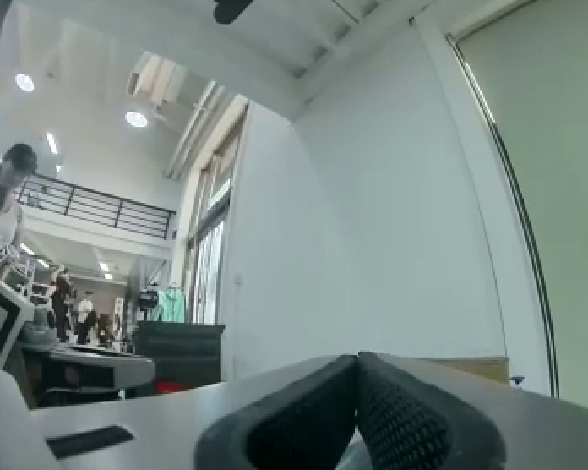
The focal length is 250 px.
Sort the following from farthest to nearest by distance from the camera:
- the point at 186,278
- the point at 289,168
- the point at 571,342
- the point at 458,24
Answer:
the point at 186,278 → the point at 289,168 → the point at 458,24 → the point at 571,342

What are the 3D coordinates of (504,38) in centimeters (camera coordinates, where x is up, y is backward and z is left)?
(105.6, -82.4, -103.1)

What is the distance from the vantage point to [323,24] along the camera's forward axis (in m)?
1.473

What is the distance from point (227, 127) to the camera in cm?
501.0

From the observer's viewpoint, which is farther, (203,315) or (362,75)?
(203,315)

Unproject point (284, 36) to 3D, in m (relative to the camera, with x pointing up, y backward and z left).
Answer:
(1.441, -1.614, 0.137)

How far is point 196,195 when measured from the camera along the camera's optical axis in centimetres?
623.4

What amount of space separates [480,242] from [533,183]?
368 mm

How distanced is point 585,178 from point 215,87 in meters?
5.205

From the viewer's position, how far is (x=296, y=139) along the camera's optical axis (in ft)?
6.430

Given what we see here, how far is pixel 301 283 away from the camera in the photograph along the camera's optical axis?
1511 mm

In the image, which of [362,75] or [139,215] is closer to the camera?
[362,75]

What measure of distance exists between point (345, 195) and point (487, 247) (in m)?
0.795

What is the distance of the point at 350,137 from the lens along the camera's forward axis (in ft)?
4.599

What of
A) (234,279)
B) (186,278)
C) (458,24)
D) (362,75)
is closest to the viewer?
(458,24)

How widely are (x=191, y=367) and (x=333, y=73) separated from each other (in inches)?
84.33

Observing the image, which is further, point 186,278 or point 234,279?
point 186,278

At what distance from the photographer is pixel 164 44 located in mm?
1464

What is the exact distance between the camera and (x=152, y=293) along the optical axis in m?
2.434

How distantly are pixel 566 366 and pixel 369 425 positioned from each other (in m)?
0.993

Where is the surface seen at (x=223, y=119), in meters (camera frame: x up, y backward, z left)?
(2.210, -4.800, 1.425)

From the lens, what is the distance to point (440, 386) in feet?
0.229

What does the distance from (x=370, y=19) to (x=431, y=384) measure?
77.27 inches
